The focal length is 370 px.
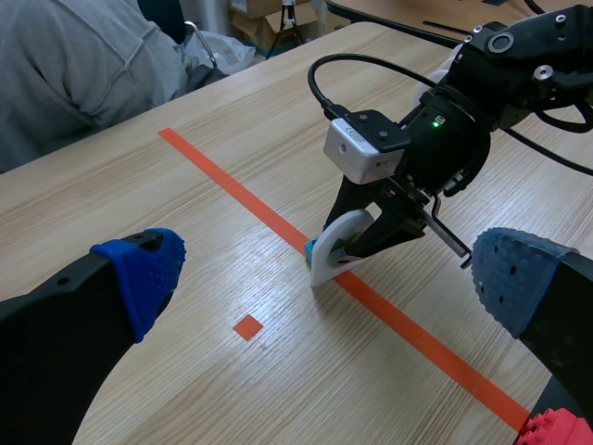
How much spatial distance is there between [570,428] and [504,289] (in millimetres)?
228

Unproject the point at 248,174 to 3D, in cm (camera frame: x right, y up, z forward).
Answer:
(-6.5, 7.0, 46.3)

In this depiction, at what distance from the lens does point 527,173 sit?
0.458m

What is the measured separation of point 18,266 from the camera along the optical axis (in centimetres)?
37.4

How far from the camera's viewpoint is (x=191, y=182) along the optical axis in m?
0.455

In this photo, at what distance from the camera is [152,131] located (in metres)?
0.529

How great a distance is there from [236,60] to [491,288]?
91.37 inches

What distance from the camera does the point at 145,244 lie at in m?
0.095

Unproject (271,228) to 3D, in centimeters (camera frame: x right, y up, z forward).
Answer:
(-3.1, 0.2, 40.3)

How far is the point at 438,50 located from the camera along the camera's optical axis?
2.259ft

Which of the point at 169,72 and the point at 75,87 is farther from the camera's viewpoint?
the point at 169,72

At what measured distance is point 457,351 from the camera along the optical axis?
12.17 inches

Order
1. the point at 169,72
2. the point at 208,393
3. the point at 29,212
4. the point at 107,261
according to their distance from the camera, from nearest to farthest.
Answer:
the point at 107,261, the point at 208,393, the point at 29,212, the point at 169,72

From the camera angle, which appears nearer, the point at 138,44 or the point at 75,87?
the point at 75,87

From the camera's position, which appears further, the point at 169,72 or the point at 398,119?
the point at 169,72

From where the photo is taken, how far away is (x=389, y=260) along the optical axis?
0.373m

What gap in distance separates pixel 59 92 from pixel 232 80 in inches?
10.20

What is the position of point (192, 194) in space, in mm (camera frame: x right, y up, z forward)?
(-130, 44, 441)

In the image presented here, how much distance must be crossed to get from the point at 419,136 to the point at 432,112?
0.78 inches

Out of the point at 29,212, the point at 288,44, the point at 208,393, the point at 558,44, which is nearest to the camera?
the point at 558,44

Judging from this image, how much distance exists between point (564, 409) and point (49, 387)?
1.058ft

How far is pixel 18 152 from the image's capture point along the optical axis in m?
0.506

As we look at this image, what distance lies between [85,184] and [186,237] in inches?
6.77
